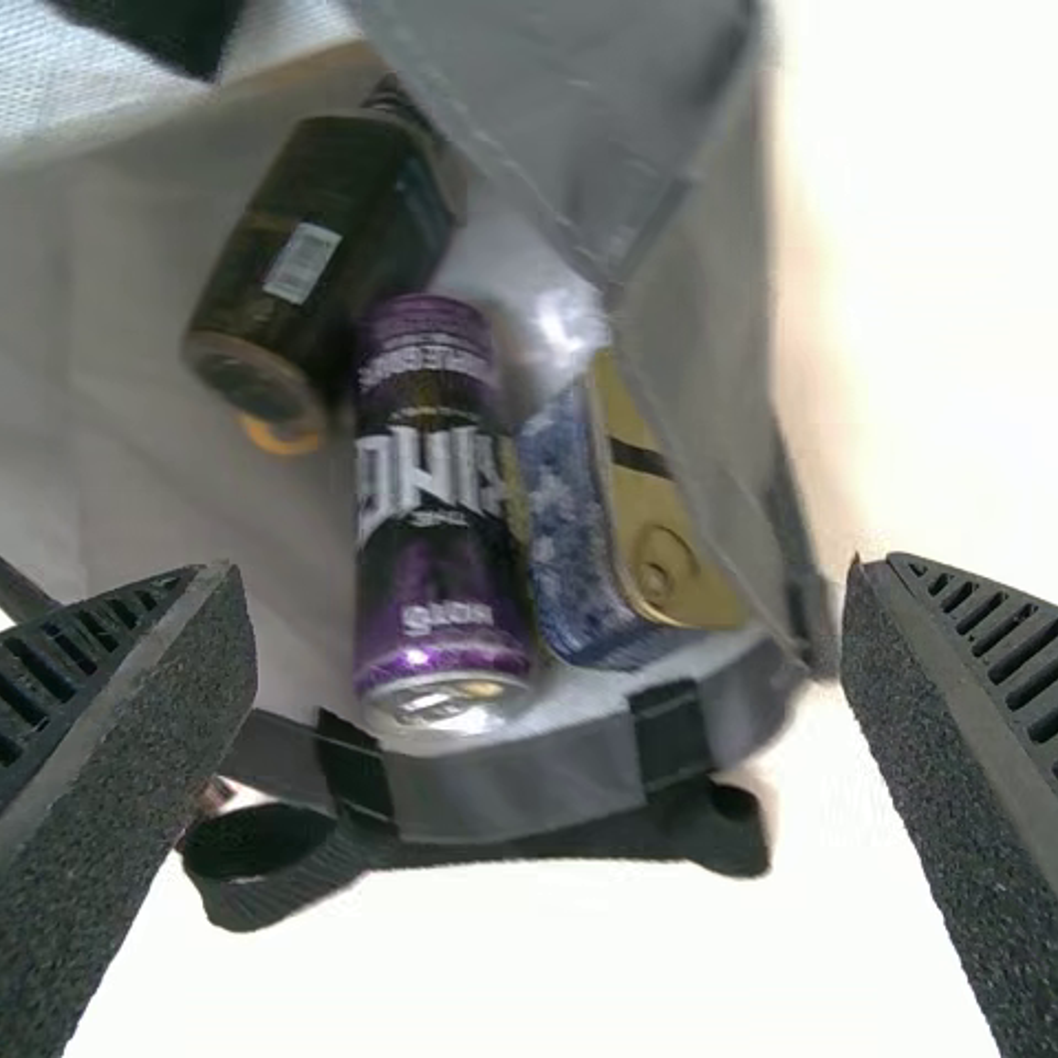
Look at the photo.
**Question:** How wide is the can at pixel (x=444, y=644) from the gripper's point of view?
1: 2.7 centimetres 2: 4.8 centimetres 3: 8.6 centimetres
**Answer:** 2: 4.8 centimetres

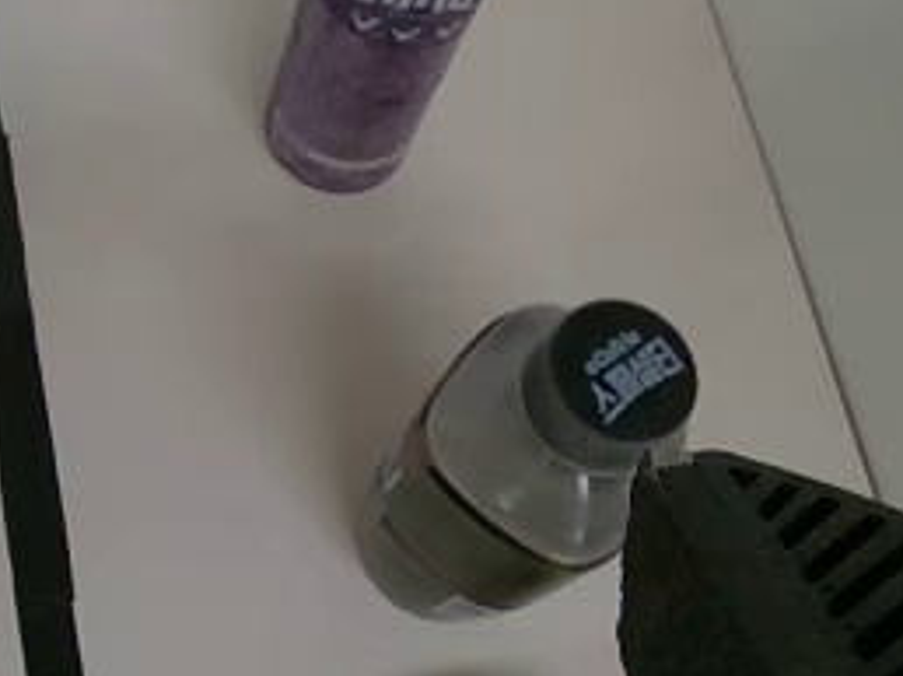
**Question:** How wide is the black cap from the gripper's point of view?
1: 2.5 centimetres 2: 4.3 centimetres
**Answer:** 2: 4.3 centimetres

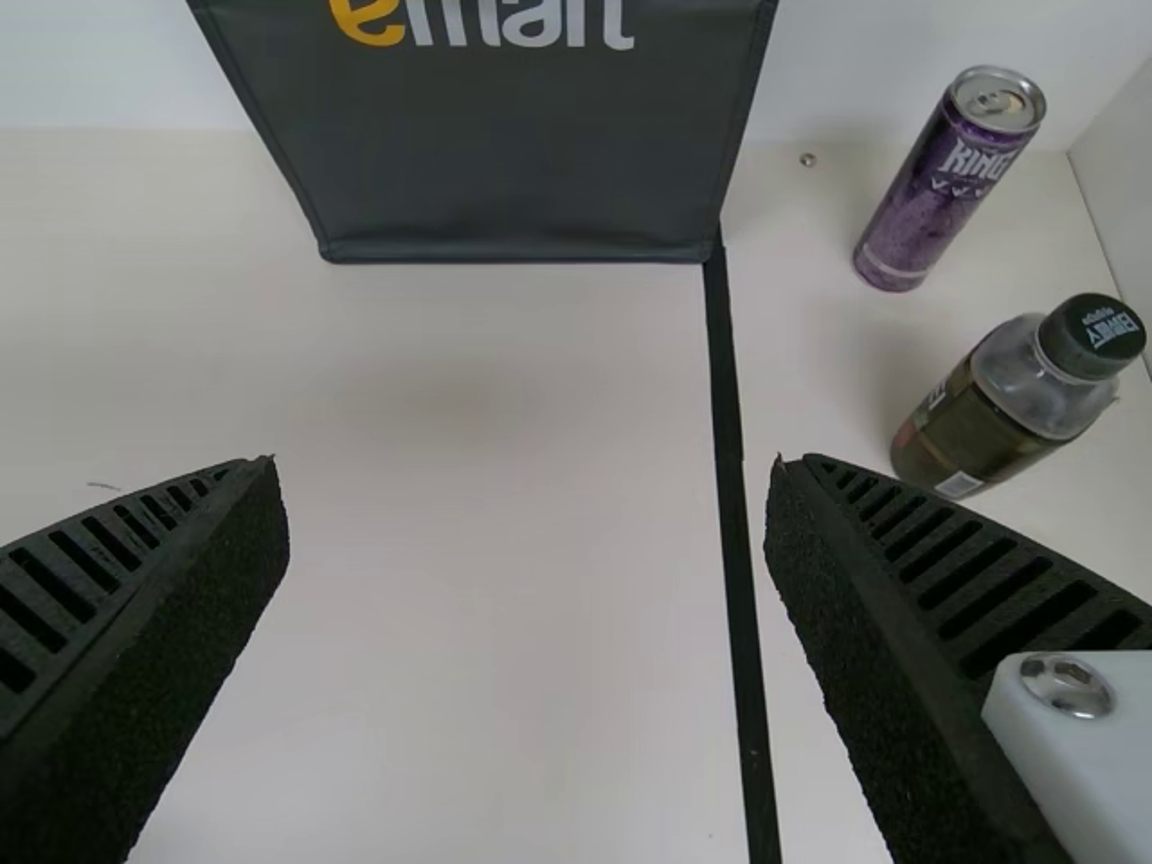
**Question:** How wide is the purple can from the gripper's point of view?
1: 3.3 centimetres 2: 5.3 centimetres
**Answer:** 2: 5.3 centimetres

